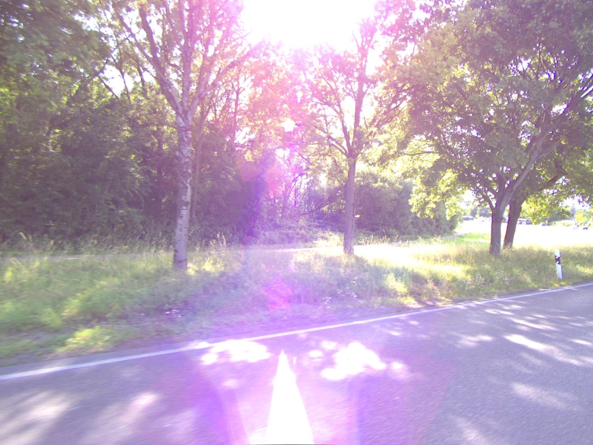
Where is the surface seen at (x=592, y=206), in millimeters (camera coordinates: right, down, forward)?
(26477, -1383, 32932)

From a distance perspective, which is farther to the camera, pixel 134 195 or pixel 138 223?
pixel 134 195

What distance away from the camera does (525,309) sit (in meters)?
7.13

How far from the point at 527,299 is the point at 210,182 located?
1797 centimetres

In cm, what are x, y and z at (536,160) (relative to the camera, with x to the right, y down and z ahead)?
(1122, -280, 1720)

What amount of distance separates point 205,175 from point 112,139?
8.04m

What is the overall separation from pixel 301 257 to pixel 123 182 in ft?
38.3

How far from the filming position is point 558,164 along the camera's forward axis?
23.5 meters

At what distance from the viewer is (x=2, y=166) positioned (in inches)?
618

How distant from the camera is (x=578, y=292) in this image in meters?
9.23

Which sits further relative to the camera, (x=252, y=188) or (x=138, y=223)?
(x=252, y=188)

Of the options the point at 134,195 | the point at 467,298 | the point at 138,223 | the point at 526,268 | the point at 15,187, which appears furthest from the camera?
the point at 134,195

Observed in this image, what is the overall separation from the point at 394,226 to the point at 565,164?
23564mm

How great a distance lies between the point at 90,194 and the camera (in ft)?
55.5

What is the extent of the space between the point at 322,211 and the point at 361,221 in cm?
450

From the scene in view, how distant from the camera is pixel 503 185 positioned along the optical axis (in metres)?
16.8

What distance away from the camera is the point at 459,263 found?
12.3 meters

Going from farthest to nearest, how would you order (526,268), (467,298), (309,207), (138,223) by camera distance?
(309,207) → (138,223) → (526,268) → (467,298)

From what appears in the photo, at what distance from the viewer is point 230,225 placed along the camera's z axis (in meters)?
24.0

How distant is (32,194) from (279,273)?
12655 millimetres

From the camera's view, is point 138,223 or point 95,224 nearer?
point 95,224

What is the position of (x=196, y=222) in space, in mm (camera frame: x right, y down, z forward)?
(-5796, 0, 21099)

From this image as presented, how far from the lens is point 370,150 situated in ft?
87.1
